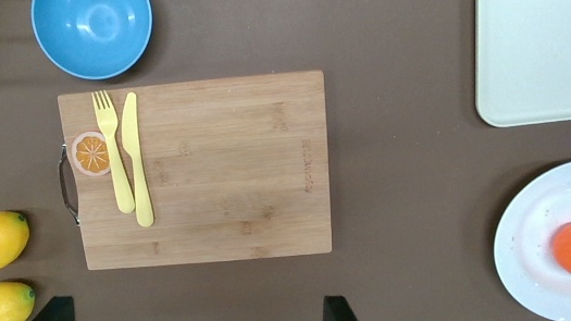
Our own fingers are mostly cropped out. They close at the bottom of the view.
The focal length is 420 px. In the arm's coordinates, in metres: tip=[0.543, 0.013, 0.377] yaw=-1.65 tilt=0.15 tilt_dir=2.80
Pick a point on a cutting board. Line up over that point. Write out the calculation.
Cutting board: at (234, 147)
Spot straight below the gripper: (229, 127)
Offset right in the picture ≈ 0.005 m
Offset up in the picture ≈ -0.026 m
Picture right, in the arm's axes = (cos(yaw), sin(yaw)) = (cos(-1.65), sin(-1.65)) = (-0.079, -0.997)
Picture up, in the arm's axes = (-sin(yaw), cos(yaw)) = (0.997, -0.079)
Move = offset right × picture right + offset up × picture up = 0.005 × (-0.079, -0.997) + (-0.026) × (0.997, -0.079) = (-0.026, -0.003) m
New position = tip + move = (0.543, 0.013) + (-0.026, -0.003) = (0.517, 0.010) m
Length of the move = √((-0.026)² + (-0.003)²) = 0.026 m
Lined up to begin with (within 0.02 m)? 0.026 ≥ 0.02, so no
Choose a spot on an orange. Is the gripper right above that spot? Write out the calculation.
Orange: at (88, 151)
Spot straight below the gripper: (229, 127)
Offset right in the picture ≈ -0.179 m
Offset up in the picture ≈ -0.027 m
Picture right, in the arm's axes = (cos(yaw), sin(yaw)) = (cos(-1.65), sin(-1.65)) = (-0.079, -0.997)
Picture up, in the arm's axes = (-sin(yaw), cos(yaw)) = (0.997, -0.079)
Move = offset right × picture right + offset up × picture up = -0.179 × (-0.079, -0.997) + (-0.027) × (0.997, -0.079) = (-0.013, 0.181) m
New position = tip + move = (0.543, 0.013) + (-0.013, 0.181) = (0.530, 0.194) m
Length of the move = √((-0.013)² + 0.181²) = 0.181 m
Lined up (within 0.02 m)? 0.181 ≥ 0.02, so no
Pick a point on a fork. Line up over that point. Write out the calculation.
Fork: at (106, 113)
Spot straight below the gripper: (229, 127)
Offset right in the picture ≈ -0.153 m
Offset up in the picture ≈ 0.020 m
Picture right, in the arm's axes = (cos(yaw), sin(yaw)) = (cos(-1.65), sin(-1.65)) = (-0.079, -0.997)
Picture up, in the arm's axes = (-sin(yaw), cos(yaw)) = (0.997, -0.079)
Move = offset right × picture right + offset up × picture up = -0.153 × (-0.079, -0.997) + 0.020 × (0.997, -0.079) = (0.032, 0.151) m
New position = tip + move = (0.543, 0.013) + (0.032, 0.151) = (0.575, 0.164) m
Length of the move = √(0.032² + 0.151²) = 0.154 m
Lined up to begin with (within 0.02 m)? 0.154 ≥ 0.02, so no
